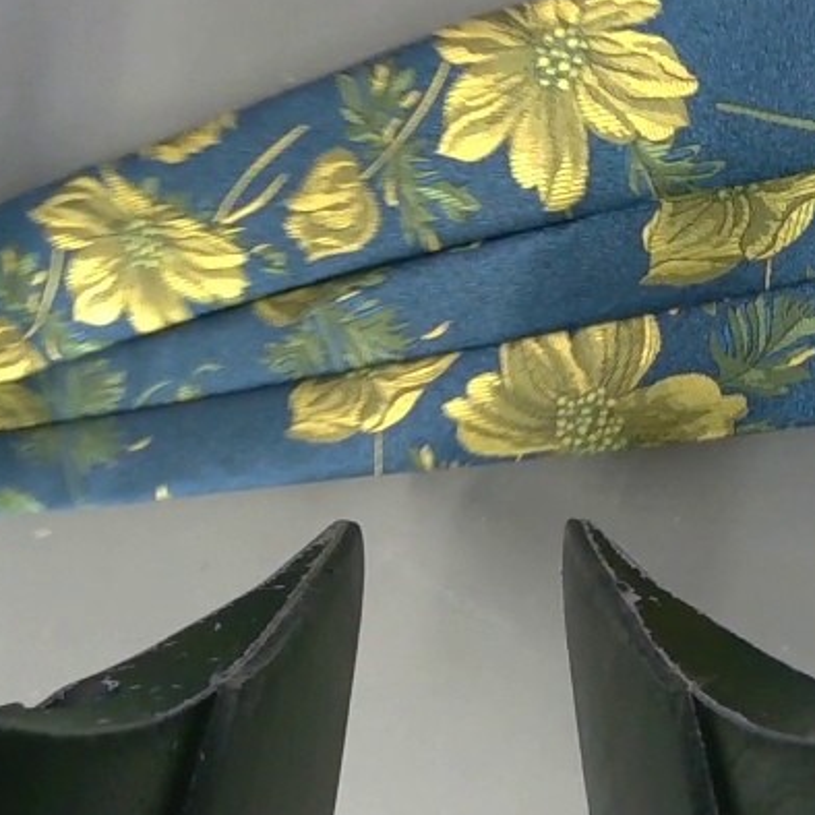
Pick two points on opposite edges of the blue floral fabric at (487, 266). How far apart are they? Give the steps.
Real size: about 7.7 cm
Opposite edges: (455, 25), (513, 460)
Size in the image = sqrt((513 - 455)^2 + (460 - 25)^2) = 439 px
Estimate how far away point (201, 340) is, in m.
0.171
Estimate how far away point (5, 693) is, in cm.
23.0
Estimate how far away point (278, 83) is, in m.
0.159
